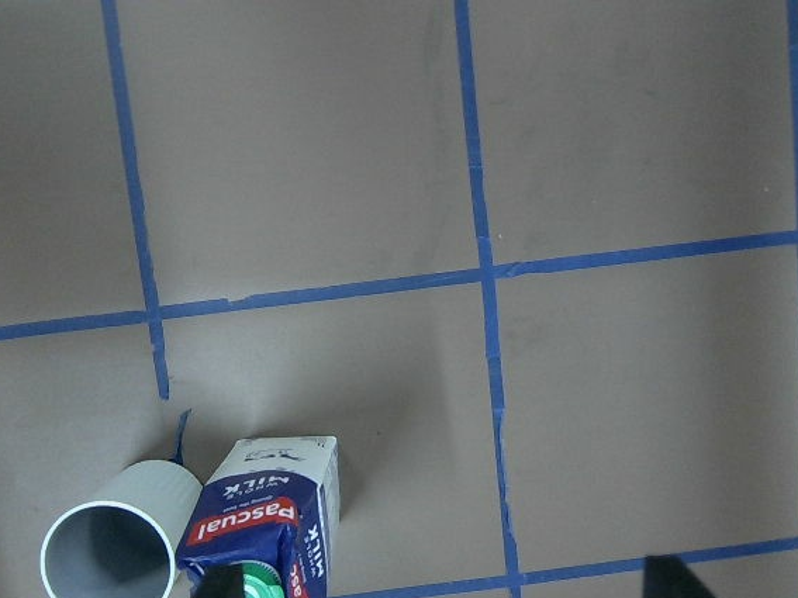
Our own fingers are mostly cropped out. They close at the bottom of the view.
Align with the cup @ (109, 552): left or right?
A) right
B) left
=> B
Tell me the along-axis distance from the gripper's tips to the cup @ (109, 552).
A) 165 millimetres
B) 294 millimetres
=> B
